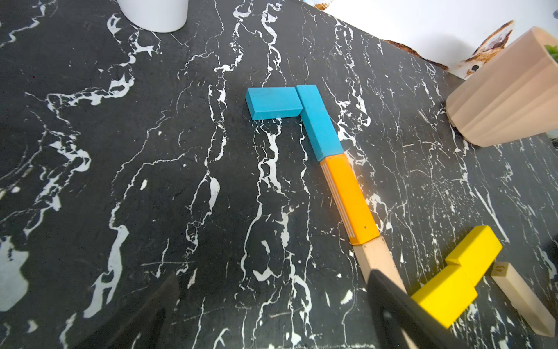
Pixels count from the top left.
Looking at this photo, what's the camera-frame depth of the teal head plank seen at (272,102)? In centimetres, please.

21.3

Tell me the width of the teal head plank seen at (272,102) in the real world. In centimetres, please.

3.3

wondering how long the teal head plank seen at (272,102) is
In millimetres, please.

61

